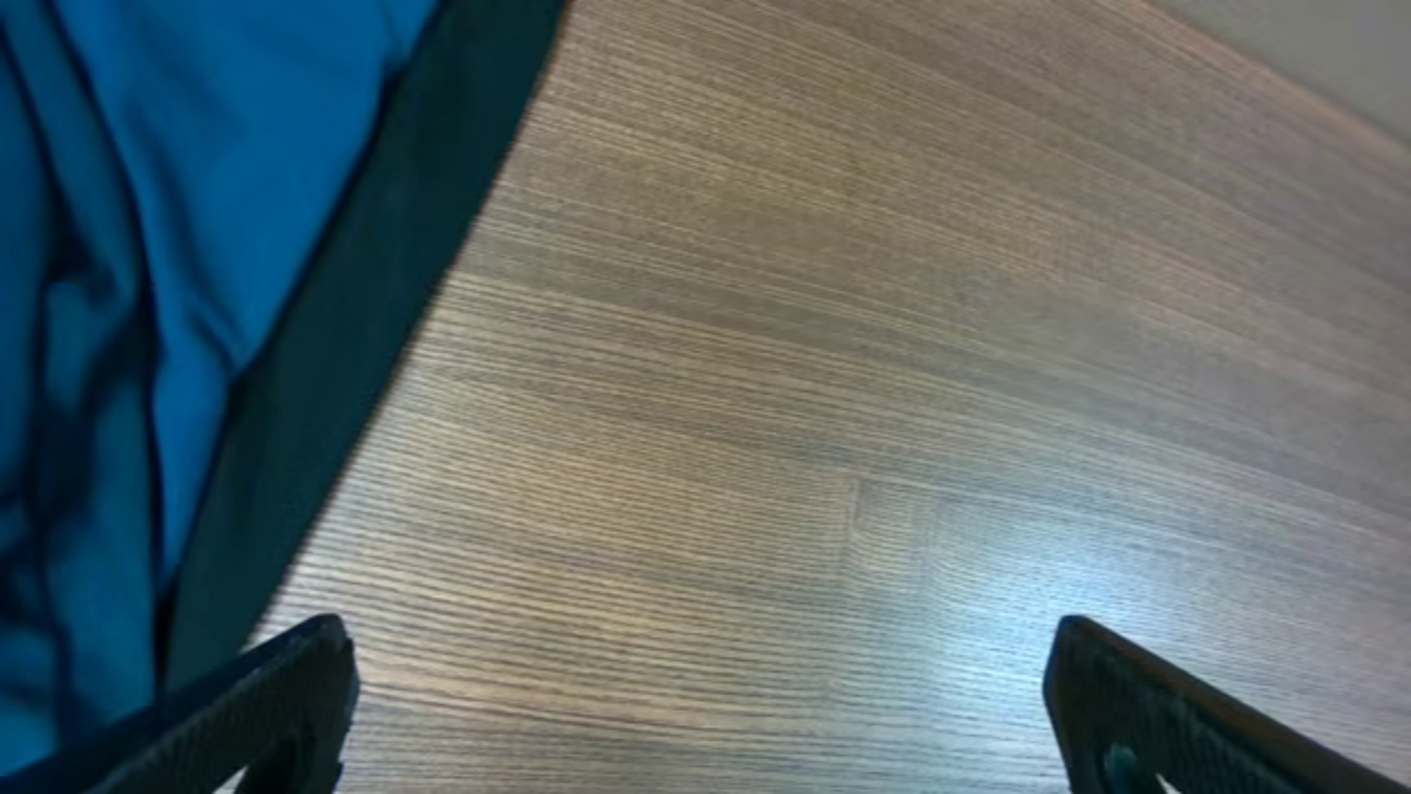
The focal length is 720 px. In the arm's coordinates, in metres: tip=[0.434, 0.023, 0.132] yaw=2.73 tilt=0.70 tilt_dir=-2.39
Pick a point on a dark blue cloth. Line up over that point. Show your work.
Dark blue cloth: at (188, 109)
Spot straight below the gripper: (559, 578)
Error right in the picture ≈ -0.114 m
Error up in the picture ≈ 0.133 m
Picture right, in the arm's axes = (cos(yaw), sin(yaw)) = (cos(2.73), sin(2.73)) = (-0.916, 0.400)
Picture up, in the arm's axes = (-sin(yaw), cos(yaw)) = (-0.400, -0.916)
Move = error right * picture right + error up * picture up = -0.114 * (-0.916, 0.400) + 0.133 * (-0.400, -0.916) = (0.051, -0.167) m
Goal = tip + move = (0.434, 0.023) + (0.051, -0.167) = (0.485, -0.144) m
Distance to move = sqrt(0.051^2 + (-0.167)^2) = 0.175 m
Lined up before moving (within 0.02 m)? 0.175 >= 0.02, so no
